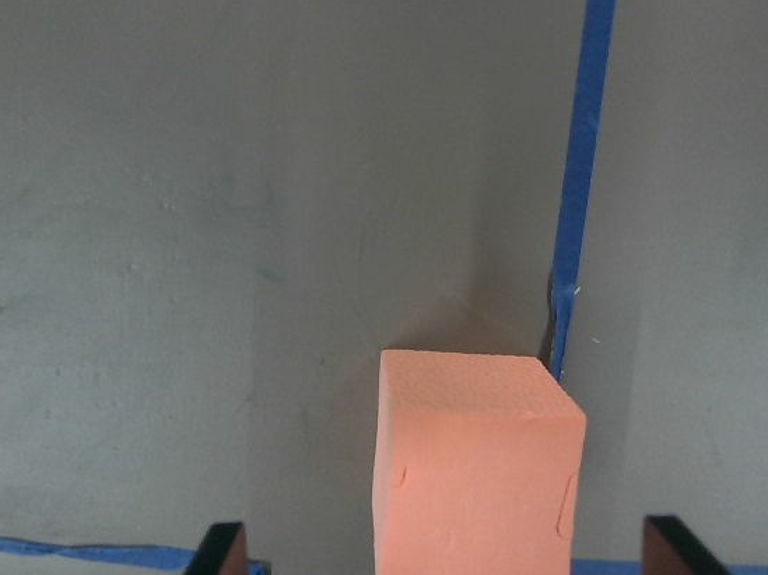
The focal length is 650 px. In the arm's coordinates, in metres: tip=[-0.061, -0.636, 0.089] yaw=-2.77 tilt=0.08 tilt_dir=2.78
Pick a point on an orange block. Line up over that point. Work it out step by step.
Orange block: at (480, 434)
Where the gripper would land: (426, 479)
Gap right in the picture ≈ 0.016 m
Gap up in the picture ≈ 0.013 m
Picture right, in the arm's axes = (cos(yaw), sin(yaw)) = (cos(-2.77), sin(-2.77)) = (-0.932, -0.363)
Picture up, in the arm's axes = (-sin(yaw), cos(yaw)) = (0.363, -0.932)
Move = gap right * picture right + gap up * picture up = 0.016 * (-0.932, -0.363) + 0.013 * (0.363, -0.932) = (-0.010, -0.018) m
Target = tip + move = (-0.061, -0.636) + (-0.010, -0.018) = (-0.071, -0.654) m
Length of the move = sqrt((-0.010)^2 + (-0.018)^2) = 0.021 m
Already lined up (within 0.02 m)? 0.021 >= 0.02, so no
